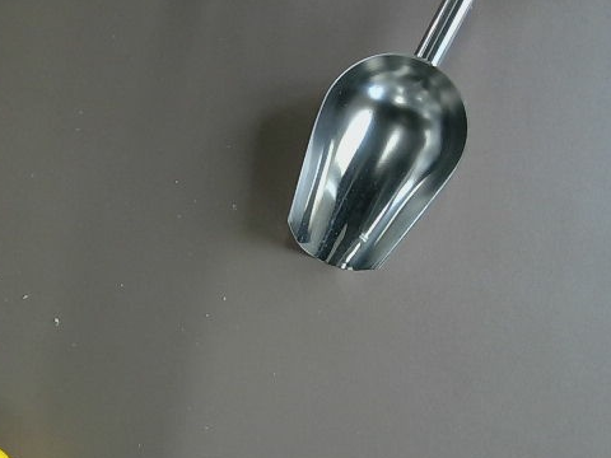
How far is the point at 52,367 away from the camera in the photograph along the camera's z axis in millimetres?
402

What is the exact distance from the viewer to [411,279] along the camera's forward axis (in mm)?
412

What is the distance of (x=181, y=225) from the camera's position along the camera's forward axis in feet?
1.339

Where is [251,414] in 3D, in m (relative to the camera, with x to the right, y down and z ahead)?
(-0.037, 0.125, 0.406)

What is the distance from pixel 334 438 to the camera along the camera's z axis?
1.335 feet

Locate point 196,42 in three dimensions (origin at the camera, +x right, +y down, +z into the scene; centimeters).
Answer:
(-7.7, -13.3, 41.2)

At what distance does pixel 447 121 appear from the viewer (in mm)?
380

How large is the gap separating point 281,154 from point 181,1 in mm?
131

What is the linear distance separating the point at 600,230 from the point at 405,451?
20.6 cm

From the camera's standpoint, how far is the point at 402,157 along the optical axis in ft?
1.291

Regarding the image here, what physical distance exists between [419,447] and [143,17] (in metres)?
0.356

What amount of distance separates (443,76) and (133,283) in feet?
0.815

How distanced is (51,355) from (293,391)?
16.5cm

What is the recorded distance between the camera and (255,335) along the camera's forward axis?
40.7cm

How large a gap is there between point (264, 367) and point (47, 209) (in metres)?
0.184

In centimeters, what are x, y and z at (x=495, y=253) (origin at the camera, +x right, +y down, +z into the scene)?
(13.4, 1.7, 41.5)

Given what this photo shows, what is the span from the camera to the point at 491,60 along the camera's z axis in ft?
1.375

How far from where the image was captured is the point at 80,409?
0.402m
